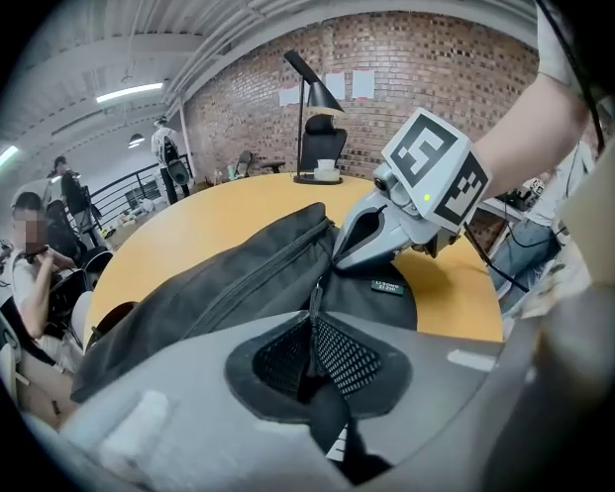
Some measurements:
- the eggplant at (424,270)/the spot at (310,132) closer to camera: not found
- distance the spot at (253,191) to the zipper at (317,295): 0.504 m
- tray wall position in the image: can't see any tray wall
